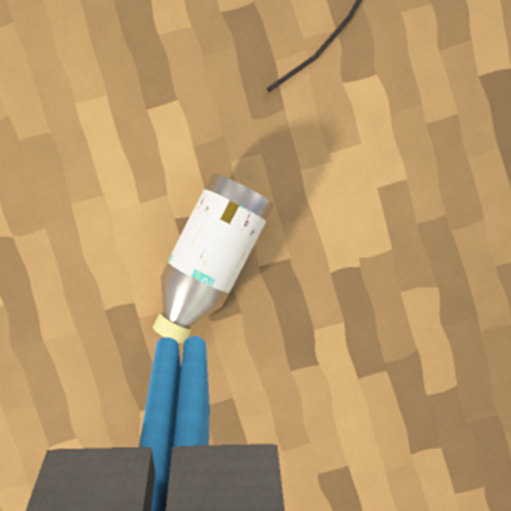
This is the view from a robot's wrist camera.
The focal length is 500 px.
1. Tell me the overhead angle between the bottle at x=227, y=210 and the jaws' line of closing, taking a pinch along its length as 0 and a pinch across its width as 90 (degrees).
61
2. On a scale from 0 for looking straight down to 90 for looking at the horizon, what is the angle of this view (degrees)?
5
